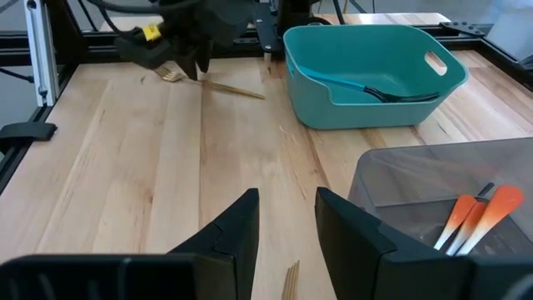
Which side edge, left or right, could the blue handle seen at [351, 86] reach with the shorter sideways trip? right
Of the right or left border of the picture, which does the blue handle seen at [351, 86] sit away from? left
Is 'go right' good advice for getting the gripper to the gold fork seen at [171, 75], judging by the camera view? no
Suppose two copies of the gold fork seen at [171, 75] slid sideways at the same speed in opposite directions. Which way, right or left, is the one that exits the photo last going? right
